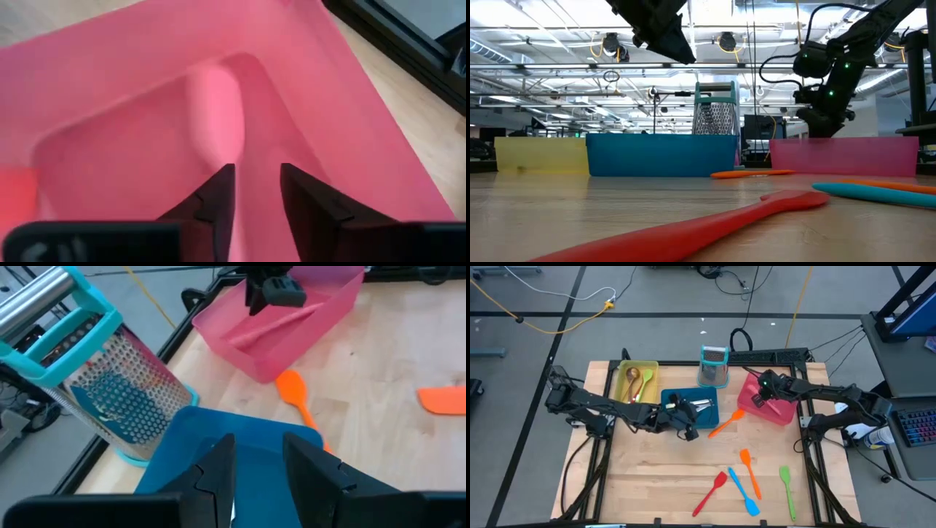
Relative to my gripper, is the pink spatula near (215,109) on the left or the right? left
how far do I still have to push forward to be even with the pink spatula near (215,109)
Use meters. 0.059 metres
